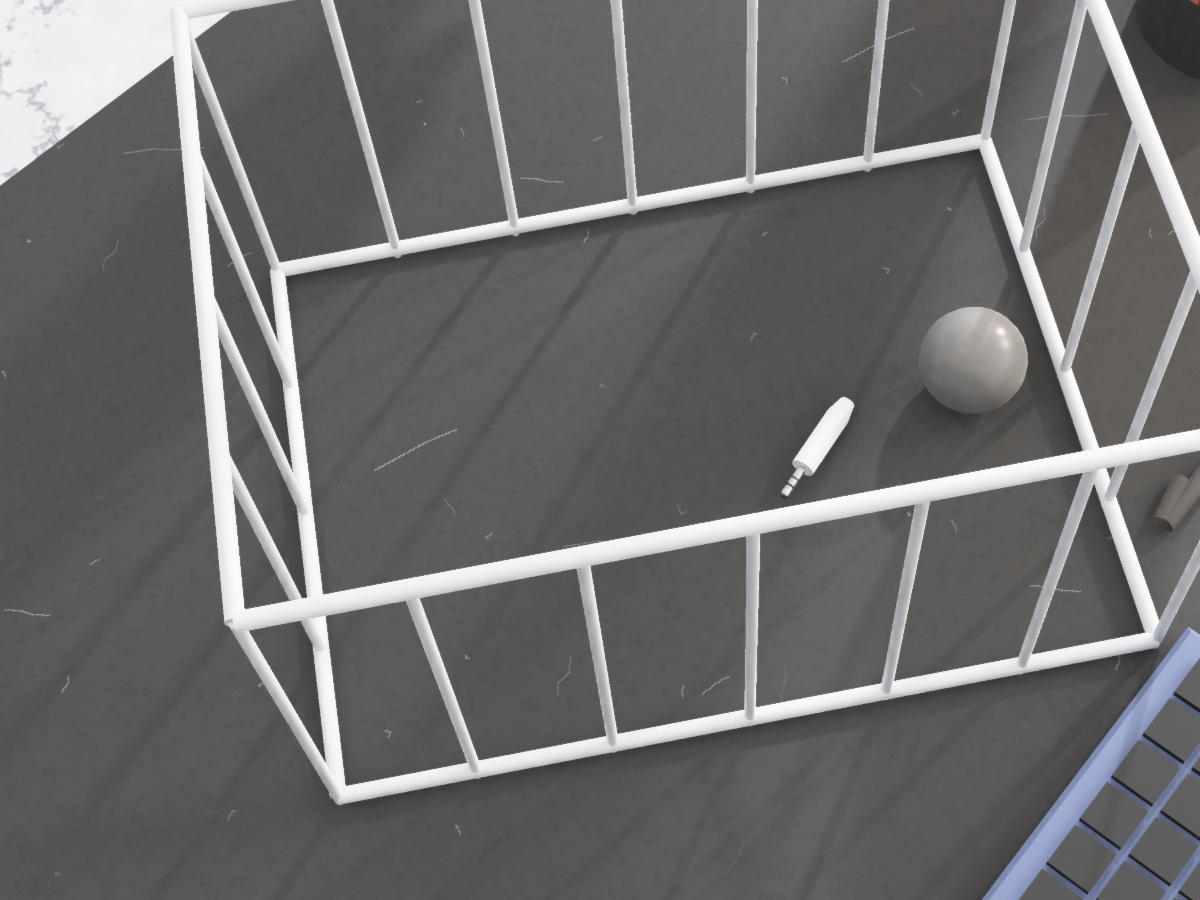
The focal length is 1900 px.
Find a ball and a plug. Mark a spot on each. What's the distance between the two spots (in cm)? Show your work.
Ball: pixel (973, 360), depth ~ 69.0 cm
Plug: pixel (819, 443), depth ~ 71.0 cm
Difference across the image ~ 6.1 cm
Depth difference = 71.0 - 69.0 = 2.0 cm
Total distance = sqrt(difference across the image**2 + depth difference**2) = sqrt(6.1**2 + 2.0**2) = 6.4 cm
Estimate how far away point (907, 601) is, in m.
0.594
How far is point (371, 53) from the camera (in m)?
0.823
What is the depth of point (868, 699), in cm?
66.5
